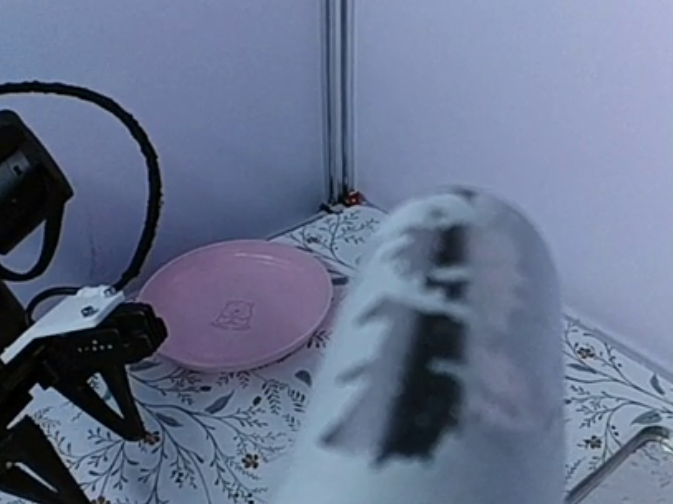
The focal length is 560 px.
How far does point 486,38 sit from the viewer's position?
0.525 meters

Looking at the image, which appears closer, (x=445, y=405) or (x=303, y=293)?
(x=445, y=405)

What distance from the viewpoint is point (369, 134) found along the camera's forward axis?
0.725 metres

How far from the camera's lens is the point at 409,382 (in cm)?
6.4

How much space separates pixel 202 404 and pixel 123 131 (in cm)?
30.8

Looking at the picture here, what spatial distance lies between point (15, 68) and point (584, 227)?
580mm

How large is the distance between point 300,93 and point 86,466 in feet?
1.657

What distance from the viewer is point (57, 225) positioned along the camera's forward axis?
324 millimetres

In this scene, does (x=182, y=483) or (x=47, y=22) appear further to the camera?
(x=47, y=22)

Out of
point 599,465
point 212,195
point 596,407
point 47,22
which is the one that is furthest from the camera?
point 212,195

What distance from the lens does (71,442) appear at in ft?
1.410

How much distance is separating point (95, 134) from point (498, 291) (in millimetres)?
578

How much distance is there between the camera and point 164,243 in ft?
2.202

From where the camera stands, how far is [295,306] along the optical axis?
1.832ft

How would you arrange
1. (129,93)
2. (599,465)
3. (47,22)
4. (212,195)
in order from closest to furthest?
(599,465) < (47,22) < (129,93) < (212,195)

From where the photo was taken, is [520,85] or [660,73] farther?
[520,85]

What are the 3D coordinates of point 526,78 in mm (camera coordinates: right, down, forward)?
(179, -169, 504)

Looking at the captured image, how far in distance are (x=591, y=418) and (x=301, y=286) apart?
1.013 feet

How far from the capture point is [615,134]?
1.469 ft

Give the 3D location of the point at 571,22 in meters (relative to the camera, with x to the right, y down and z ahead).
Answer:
(0.203, -0.208, 0.442)

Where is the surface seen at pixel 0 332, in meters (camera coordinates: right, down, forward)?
(-0.199, 0.044, 0.291)

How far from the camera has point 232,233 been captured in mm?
731

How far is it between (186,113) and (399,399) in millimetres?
613
